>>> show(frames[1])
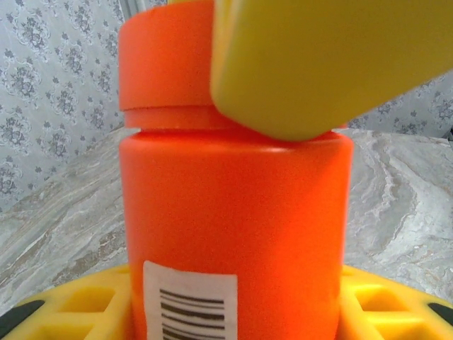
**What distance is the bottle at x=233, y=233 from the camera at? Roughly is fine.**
4 centimeters from the camera.

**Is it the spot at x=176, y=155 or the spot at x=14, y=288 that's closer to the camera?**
That's the spot at x=176, y=155.

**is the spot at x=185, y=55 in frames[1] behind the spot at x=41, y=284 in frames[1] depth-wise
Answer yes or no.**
no

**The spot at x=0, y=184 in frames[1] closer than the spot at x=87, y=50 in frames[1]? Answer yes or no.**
yes

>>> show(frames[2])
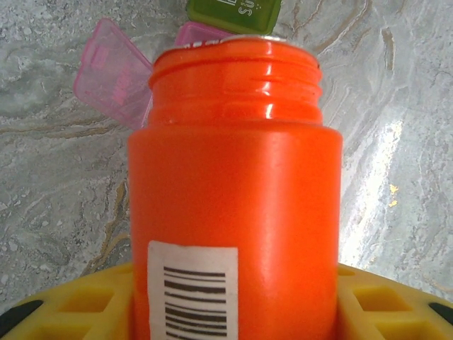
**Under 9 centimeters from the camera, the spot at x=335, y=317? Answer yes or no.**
yes

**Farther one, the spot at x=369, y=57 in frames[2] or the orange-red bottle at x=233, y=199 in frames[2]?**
The spot at x=369, y=57 in frames[2] is further.

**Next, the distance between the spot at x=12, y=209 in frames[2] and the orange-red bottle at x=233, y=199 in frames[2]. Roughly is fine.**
14 centimeters

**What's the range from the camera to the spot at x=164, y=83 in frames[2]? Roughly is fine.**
The spot at x=164, y=83 in frames[2] sits about 6 centimeters away.

